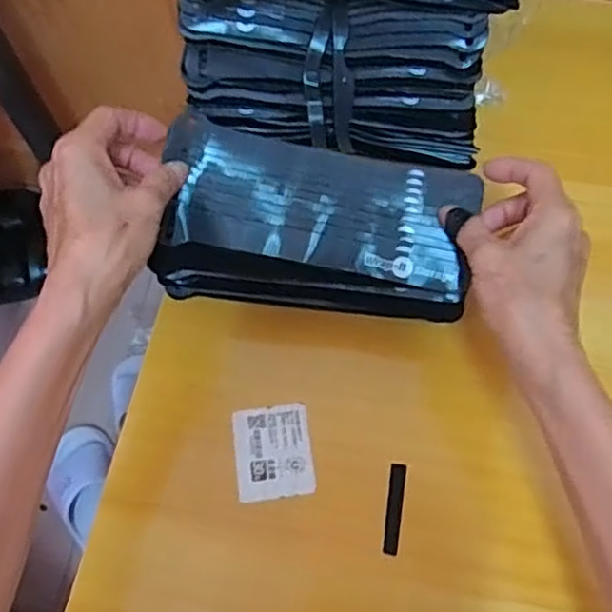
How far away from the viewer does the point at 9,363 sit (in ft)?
1.008

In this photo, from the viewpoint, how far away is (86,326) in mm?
324

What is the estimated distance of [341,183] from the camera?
422 millimetres

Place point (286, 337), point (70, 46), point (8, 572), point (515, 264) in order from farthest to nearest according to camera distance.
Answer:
point (70, 46) > point (286, 337) > point (515, 264) > point (8, 572)

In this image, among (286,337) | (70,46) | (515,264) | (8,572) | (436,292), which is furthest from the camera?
(70,46)

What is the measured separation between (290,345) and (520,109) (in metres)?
0.281

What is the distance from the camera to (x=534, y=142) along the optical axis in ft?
1.764

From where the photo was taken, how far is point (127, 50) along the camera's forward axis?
2.592ft

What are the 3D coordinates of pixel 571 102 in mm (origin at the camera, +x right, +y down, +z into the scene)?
(220, -169, 541)

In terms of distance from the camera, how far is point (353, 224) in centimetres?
41.9

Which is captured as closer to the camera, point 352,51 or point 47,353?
point 47,353

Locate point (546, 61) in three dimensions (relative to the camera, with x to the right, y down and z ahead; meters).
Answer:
(0.204, -0.207, 0.552)

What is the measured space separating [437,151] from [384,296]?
0.124 m

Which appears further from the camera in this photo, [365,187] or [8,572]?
[365,187]

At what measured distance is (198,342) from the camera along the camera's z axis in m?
0.457

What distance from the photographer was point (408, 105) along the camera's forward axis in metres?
0.458

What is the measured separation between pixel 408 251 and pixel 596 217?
0.202 m

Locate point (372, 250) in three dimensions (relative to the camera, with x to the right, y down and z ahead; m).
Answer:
(0.042, -0.035, 0.415)

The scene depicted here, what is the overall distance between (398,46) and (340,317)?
0.188 m

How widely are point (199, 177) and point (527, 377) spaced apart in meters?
0.223

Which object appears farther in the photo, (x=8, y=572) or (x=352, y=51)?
(x=352, y=51)

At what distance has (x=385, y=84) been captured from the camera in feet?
1.472

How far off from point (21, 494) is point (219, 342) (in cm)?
18.1
